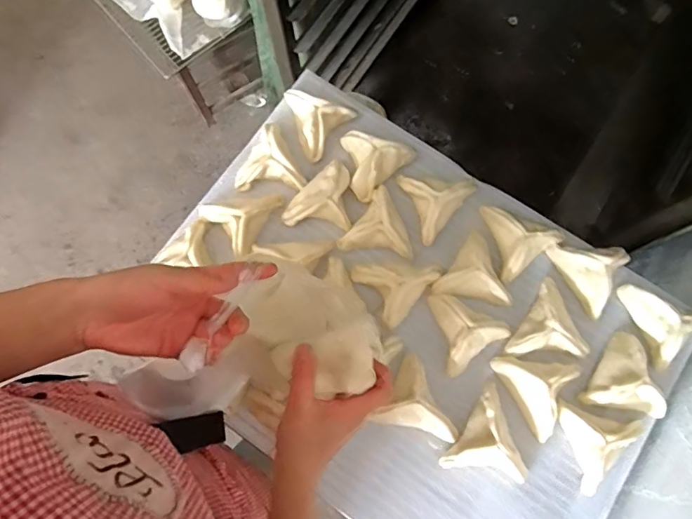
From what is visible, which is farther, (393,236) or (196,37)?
(196,37)

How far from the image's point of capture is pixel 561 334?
0.644 meters

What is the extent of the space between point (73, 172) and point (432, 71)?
46.05 inches

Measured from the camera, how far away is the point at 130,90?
148.0 cm

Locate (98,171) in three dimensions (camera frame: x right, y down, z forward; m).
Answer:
(-0.742, -0.264, 1.468)

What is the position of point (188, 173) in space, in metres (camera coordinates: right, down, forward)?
(-0.468, -0.255, 1.454)

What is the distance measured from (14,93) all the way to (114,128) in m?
0.343

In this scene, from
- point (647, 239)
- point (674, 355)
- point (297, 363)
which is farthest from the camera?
point (647, 239)

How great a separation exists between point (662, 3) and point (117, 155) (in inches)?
66.54

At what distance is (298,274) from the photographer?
544mm

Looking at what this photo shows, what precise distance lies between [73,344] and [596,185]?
3.639 feet

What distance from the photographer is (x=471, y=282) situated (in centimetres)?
66.8

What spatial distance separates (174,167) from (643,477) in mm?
1340

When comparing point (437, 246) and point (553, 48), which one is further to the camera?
point (553, 48)

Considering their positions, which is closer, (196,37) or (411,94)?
(196,37)

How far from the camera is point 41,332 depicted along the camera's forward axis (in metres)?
0.337

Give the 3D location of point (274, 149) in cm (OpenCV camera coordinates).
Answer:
(-10.2, -15.8, 70.0)

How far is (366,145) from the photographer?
2.313ft

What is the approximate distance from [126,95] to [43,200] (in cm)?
40.2

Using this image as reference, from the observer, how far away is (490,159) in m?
1.456

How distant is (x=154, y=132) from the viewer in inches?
57.97

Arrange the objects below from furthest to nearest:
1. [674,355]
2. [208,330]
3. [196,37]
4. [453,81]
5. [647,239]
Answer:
[453,81]
[196,37]
[647,239]
[674,355]
[208,330]

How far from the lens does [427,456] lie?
2.100ft
